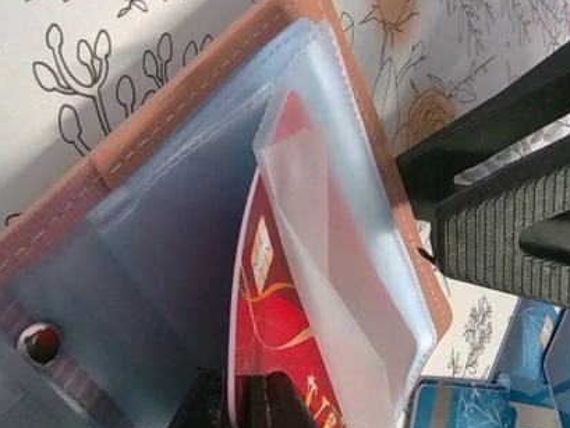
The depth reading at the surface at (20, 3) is 8.1 centimeters.
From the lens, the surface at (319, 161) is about 11.8 centimeters away.
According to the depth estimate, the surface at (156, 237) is 9.7 centimeters from the camera.
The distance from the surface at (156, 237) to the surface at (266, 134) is 2.6 centimeters.
